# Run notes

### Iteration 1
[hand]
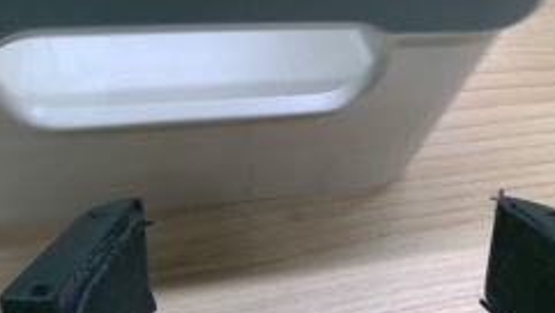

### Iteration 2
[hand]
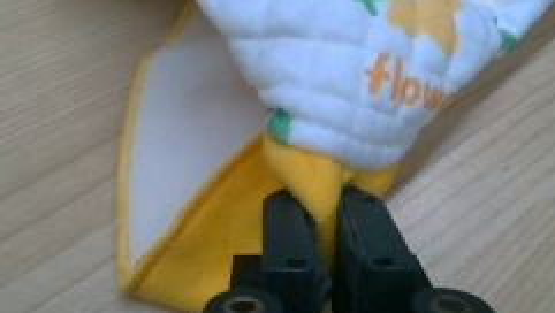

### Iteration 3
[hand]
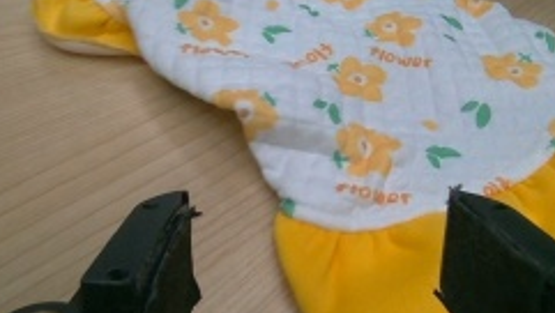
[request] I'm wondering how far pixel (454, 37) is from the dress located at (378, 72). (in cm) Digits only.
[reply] 5.1
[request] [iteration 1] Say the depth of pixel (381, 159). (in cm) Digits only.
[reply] 16.9
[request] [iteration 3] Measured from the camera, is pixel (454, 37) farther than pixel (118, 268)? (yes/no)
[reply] Yes
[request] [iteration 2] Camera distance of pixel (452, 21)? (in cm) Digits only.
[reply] 10.3
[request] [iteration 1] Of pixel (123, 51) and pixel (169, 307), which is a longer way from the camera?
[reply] pixel (123, 51)
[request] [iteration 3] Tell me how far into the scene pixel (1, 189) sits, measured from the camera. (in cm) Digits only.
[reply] 19.0
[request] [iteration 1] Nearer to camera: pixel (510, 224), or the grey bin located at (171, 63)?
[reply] pixel (510, 224)
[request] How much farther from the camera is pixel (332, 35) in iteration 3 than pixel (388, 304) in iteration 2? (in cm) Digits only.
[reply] 18.3
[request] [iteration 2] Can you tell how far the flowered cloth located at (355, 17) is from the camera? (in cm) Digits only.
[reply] 9.4
